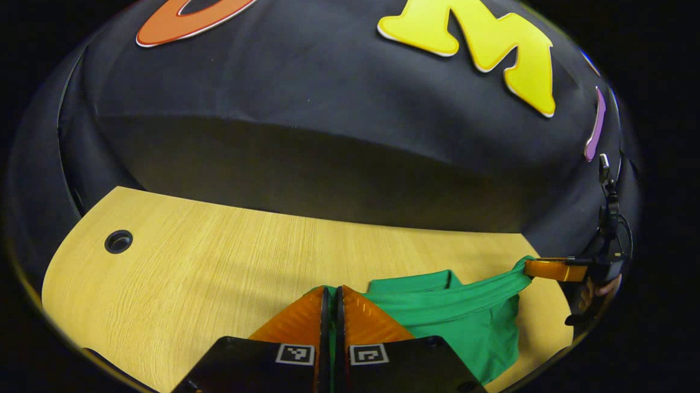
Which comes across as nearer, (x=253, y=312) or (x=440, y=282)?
(x=253, y=312)

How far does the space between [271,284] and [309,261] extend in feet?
0.207

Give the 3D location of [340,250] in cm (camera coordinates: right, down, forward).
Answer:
(-1.3, 8.6, 26.3)

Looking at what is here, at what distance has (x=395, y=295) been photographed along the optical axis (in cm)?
21.0

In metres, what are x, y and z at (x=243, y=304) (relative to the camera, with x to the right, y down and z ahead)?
(-0.121, 0.140, 0.165)

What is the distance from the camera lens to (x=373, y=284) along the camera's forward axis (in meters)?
0.228

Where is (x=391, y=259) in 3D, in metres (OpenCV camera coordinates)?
(0.062, 0.105, 0.267)

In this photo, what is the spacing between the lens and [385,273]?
247 mm

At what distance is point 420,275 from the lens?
0.804 ft

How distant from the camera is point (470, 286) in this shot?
22.3 centimetres

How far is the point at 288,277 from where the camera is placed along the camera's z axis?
21.2 cm

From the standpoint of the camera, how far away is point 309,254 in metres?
0.247

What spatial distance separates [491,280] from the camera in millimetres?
227

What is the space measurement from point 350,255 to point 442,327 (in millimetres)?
177

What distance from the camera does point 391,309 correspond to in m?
0.194

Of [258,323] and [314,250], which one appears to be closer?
[258,323]

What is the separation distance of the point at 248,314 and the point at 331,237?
0.169 meters

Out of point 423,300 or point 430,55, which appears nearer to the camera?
point 430,55

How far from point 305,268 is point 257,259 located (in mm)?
64

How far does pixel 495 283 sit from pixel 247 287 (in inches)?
14.27

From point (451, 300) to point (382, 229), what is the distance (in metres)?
0.171
